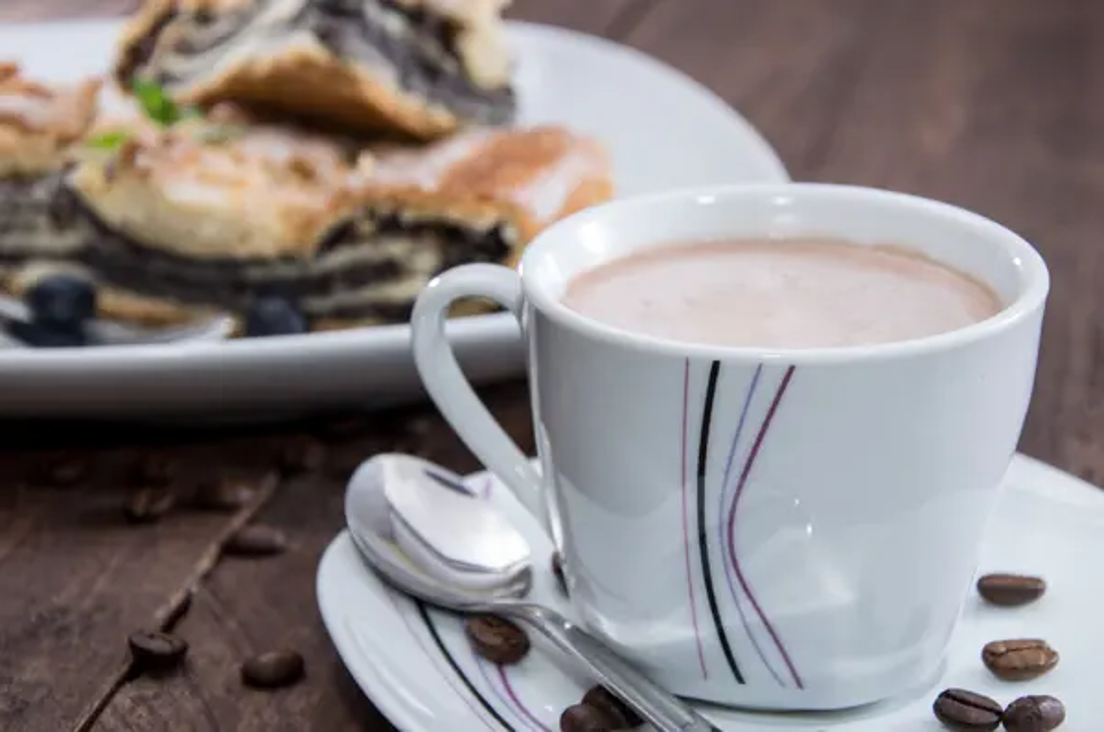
[request] Longest visible extent of the cup rim at [790, 355]?
(A) 16.7 cm
(B) 7.9 cm
[reply] B
[request] what length is the blueberry at [61, 300]
[reply] 1.6 cm.
[request] Would you mind estimating how wide the blueberry at [61, 300] is?
[reply] 1.1 cm.
